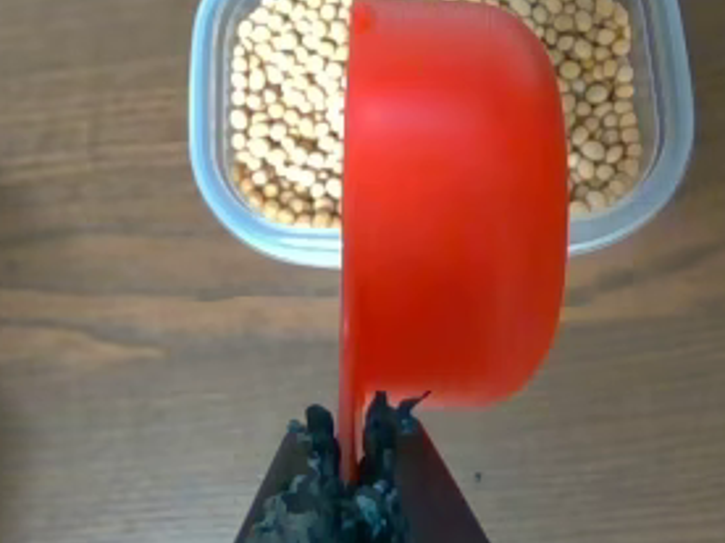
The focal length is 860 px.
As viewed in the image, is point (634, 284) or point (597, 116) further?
point (634, 284)

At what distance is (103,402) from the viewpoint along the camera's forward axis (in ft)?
1.12

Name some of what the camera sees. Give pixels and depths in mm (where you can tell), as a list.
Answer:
- tan beans [282, 114]: 288 mm
- red scoop [453, 205]

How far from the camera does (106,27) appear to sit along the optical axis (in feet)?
1.21

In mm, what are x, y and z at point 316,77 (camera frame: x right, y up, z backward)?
(-16, 67, -290)

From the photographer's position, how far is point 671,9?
0.27m

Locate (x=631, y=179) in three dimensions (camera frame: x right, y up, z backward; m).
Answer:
(0.085, 0.030, -0.272)

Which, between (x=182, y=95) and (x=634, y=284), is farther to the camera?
(x=182, y=95)

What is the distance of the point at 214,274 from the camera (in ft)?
1.13

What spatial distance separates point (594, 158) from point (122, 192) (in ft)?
0.63

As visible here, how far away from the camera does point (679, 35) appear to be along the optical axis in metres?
0.27

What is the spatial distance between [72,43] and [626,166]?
243 millimetres

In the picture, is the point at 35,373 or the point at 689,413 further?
the point at 35,373

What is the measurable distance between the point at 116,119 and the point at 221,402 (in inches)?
5.08

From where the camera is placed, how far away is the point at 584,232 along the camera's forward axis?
26.6cm

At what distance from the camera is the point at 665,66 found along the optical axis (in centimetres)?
26.9

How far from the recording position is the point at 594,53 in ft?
0.94

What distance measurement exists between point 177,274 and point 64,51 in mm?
116
